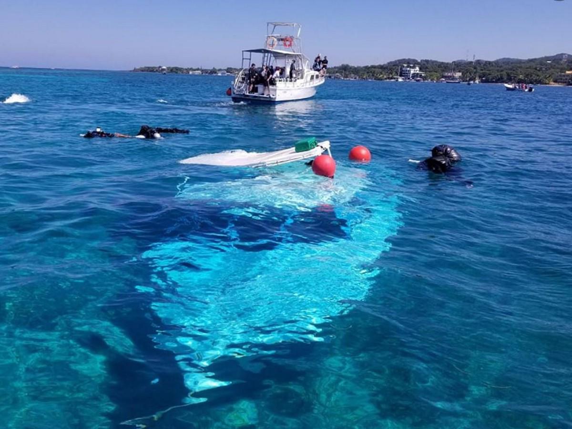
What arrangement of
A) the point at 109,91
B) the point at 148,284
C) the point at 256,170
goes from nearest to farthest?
the point at 148,284
the point at 256,170
the point at 109,91

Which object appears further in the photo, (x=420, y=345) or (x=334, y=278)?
(x=334, y=278)

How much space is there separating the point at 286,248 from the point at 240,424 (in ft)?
16.4

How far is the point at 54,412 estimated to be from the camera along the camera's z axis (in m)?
5.11

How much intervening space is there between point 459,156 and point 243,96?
25757mm

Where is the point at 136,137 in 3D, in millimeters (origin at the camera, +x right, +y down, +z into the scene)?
(-7200, -3709, 22000)

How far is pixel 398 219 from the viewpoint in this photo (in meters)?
11.9

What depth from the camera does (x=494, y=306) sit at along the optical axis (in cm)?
768

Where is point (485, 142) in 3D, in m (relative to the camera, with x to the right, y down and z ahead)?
(11.17, -4.04, 25.52)

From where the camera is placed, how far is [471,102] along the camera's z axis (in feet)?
205

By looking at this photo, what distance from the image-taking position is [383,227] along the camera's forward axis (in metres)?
11.3

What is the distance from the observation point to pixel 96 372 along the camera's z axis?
5770 mm

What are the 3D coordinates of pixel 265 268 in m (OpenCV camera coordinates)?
(-0.40, 1.04, 8.80)

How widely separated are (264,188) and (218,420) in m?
9.29

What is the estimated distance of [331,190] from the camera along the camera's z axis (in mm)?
13945

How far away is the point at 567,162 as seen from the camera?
65.9 feet

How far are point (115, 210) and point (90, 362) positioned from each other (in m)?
6.12

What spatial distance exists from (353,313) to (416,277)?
1930mm

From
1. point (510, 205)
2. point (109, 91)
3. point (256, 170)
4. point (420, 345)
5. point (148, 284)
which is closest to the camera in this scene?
point (420, 345)

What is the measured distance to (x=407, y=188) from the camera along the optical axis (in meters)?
15.1

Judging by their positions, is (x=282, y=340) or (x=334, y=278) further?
(x=334, y=278)

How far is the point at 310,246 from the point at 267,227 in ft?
4.47

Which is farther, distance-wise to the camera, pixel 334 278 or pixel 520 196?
pixel 520 196
